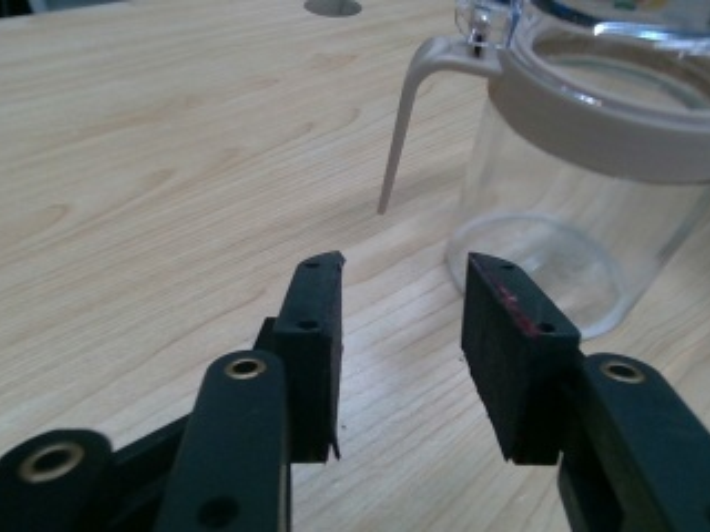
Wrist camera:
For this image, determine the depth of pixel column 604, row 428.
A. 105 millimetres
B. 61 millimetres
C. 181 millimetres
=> B
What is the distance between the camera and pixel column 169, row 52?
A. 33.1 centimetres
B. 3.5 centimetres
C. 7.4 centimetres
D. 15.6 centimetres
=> A
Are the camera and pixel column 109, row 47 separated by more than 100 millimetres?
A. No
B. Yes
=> B
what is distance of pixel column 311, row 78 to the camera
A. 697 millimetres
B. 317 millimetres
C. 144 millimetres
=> B
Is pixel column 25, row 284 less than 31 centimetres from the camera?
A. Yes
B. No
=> A
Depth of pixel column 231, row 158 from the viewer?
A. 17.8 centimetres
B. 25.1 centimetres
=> B
